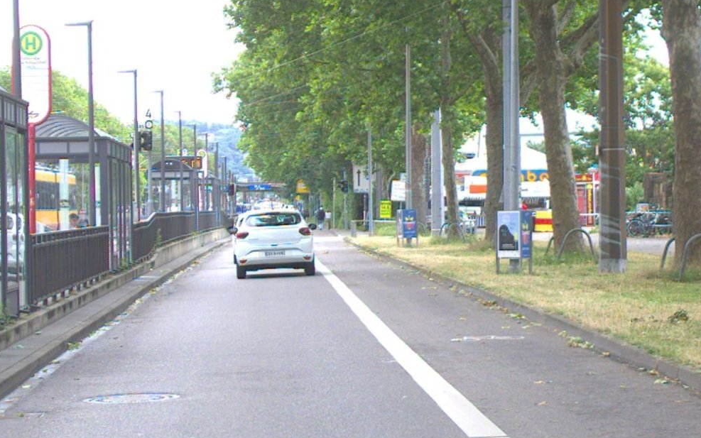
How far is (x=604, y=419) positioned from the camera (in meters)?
16.5

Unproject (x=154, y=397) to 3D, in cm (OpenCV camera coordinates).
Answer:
(-161, 145, 1991)

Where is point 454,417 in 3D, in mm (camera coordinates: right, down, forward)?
(715, 1367, 16839)

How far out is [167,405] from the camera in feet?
61.7

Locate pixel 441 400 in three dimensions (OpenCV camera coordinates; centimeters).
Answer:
(68, 135, 1827)

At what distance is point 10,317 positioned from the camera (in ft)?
80.6

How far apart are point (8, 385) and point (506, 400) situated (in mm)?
4195

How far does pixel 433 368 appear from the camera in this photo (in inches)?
851

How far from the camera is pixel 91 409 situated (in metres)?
18.6

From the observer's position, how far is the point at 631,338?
23.2 meters

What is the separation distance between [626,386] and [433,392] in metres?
1.49

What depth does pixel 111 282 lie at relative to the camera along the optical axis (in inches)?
1501

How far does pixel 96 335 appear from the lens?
28560mm

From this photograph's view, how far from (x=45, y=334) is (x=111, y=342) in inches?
31.2

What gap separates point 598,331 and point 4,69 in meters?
7.67

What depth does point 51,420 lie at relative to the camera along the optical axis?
1791 centimetres

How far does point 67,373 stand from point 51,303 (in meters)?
7.08
